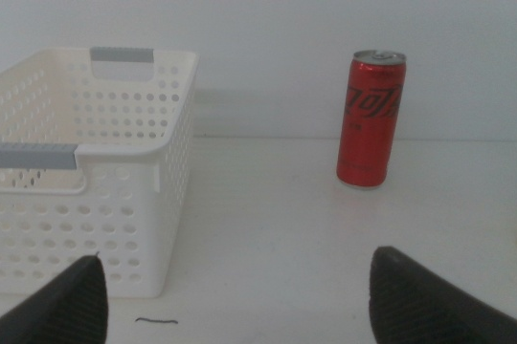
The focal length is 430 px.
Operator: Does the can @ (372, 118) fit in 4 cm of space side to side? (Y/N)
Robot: N
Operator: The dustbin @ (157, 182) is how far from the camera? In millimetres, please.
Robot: The depth is 286 mm.
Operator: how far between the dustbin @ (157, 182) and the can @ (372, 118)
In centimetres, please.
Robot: Estimated: 26.8 cm.
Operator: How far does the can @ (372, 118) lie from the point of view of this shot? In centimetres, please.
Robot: 45.5 cm from the camera.
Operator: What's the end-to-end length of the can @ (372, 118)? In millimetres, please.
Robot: About 151 mm, I think.
